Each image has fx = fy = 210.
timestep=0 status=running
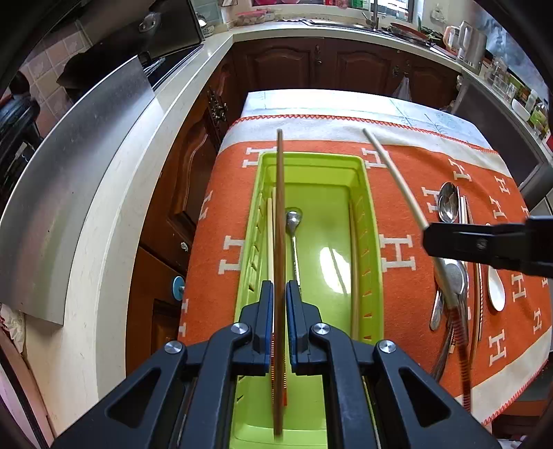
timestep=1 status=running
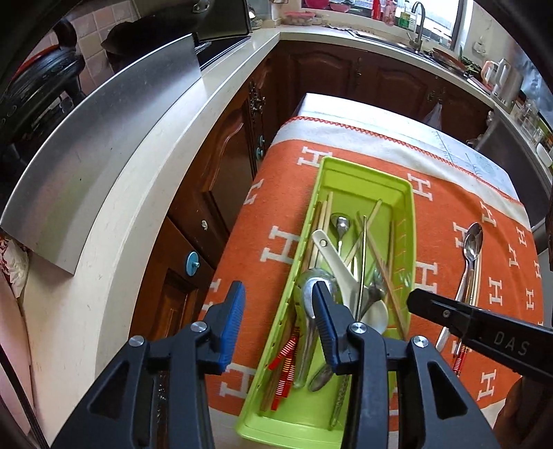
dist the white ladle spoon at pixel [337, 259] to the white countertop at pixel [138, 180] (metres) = 0.203
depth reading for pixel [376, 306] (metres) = 0.183
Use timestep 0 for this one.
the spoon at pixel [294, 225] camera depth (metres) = 0.231
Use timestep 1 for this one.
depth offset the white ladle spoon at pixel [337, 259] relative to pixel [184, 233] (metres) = -0.067
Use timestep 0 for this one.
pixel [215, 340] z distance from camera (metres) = 0.072
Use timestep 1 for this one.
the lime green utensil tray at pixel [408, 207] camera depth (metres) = 0.212
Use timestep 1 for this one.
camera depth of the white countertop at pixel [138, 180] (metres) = 0.160
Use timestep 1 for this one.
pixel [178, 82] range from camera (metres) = 0.218
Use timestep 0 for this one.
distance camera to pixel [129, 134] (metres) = 0.213
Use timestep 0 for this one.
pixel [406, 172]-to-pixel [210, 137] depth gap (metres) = 0.196
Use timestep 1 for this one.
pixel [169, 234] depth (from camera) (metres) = 0.232
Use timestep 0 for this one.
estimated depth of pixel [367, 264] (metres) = 0.187
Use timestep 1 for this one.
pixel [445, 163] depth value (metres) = 0.306
